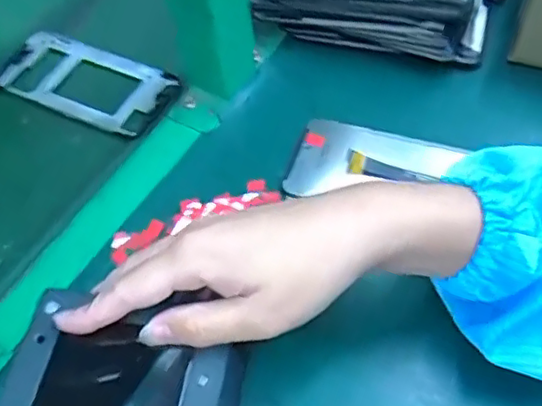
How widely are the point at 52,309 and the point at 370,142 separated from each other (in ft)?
0.808

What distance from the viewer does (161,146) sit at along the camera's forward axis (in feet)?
1.582

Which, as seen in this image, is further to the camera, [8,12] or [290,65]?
[8,12]

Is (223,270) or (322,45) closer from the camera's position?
(223,270)

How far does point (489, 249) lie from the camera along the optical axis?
0.304 meters

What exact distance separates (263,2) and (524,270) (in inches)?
12.61

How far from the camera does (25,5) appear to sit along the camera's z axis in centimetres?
88.8

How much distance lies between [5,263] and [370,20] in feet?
1.081

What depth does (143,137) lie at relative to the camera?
19.51 inches

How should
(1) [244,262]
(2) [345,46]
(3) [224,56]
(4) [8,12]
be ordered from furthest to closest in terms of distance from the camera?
(4) [8,12], (2) [345,46], (3) [224,56], (1) [244,262]

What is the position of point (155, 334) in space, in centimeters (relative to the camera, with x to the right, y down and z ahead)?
(-5.9, 6.8, 31.4)

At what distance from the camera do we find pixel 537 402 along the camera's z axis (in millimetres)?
360

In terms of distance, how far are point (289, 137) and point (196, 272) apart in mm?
211

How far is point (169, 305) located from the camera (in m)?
0.309

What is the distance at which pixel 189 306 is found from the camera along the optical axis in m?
0.306

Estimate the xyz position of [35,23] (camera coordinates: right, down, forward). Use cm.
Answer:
(-35.4, -27.0, 91.3)

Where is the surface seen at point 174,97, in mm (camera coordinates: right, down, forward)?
(-81, -88, 509)

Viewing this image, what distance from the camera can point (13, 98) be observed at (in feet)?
1.732

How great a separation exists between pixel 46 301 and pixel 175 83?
245 mm

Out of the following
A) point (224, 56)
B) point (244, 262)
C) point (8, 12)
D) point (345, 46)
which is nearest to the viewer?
point (244, 262)

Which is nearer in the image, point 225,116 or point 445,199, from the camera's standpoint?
point 445,199

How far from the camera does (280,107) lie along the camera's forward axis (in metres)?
0.490

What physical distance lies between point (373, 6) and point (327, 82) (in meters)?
0.068
